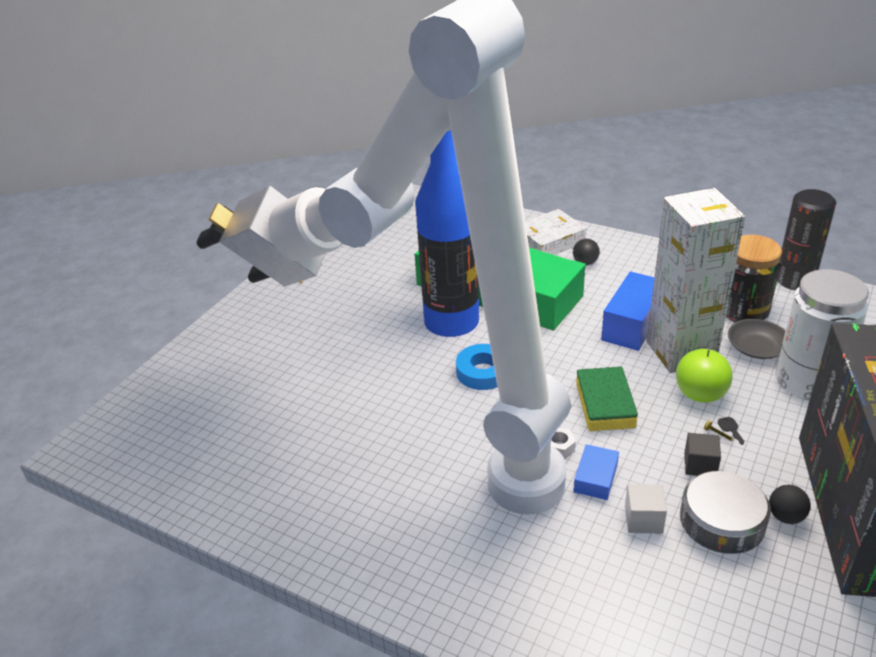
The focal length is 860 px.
Could you work out the distance between the box at [693, 275] and the ball at [790, 504]? Measure in cm. A rough figure will do. 27cm
Estimate how far from the lens the spot at pixel [331, 262] is. Measure in cm. A rough figure will do. 131cm
The spot at pixel [648, 269] is how far from the camera? Measure in cm. A rough figure will do. 125cm
Is the jar at [813, 322] nearer than 200cm to the camera or not? Yep
is the spot at pixel [367, 424] behind the spot at pixel [846, 179] depth-wise Nope
Tell me how far it is between the spot at pixel [648, 269] and the jar at [813, 322]. Measure in cm. A rough figure will do. 33cm
